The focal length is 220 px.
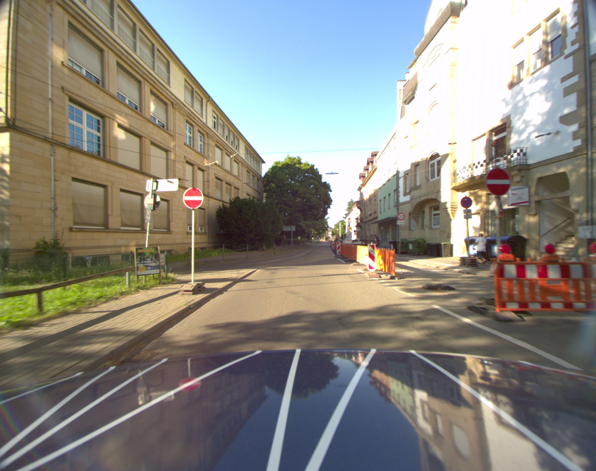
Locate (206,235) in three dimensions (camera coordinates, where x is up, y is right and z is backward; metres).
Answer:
(0.00, -9.56, -23.24)

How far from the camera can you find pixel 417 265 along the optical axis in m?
14.5

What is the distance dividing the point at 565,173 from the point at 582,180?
695 mm

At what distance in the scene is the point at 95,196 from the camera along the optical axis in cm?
1251

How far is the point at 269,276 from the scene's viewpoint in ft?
31.6

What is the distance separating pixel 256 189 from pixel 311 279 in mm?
32483

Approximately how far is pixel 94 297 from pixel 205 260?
10.5 metres

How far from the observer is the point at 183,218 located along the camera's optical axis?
19.6 meters

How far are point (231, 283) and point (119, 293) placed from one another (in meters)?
3.24

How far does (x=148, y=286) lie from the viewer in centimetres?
736

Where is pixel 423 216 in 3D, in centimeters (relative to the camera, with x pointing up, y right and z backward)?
(162, 1111, -1957)

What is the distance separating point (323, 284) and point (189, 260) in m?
11.0

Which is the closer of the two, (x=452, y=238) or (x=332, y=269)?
(x=332, y=269)

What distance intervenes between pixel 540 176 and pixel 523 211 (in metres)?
1.72

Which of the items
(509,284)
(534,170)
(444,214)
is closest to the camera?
(509,284)

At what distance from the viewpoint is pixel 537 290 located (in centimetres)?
414

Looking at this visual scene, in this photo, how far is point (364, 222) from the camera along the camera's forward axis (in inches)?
1730

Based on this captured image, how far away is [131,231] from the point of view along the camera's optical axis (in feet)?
48.3

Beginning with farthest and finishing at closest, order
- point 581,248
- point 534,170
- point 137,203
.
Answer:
point 137,203
point 534,170
point 581,248

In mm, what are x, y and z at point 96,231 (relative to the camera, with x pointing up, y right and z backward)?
(220, -10983, -12142)

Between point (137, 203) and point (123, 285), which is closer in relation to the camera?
point (123, 285)

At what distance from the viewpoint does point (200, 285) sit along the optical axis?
25.6 ft

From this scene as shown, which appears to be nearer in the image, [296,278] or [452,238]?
[296,278]
